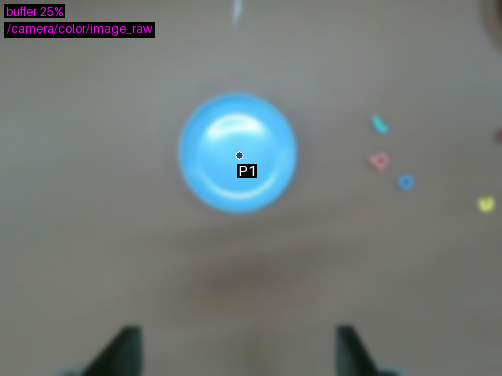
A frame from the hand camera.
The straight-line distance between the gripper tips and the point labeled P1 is 444mm.
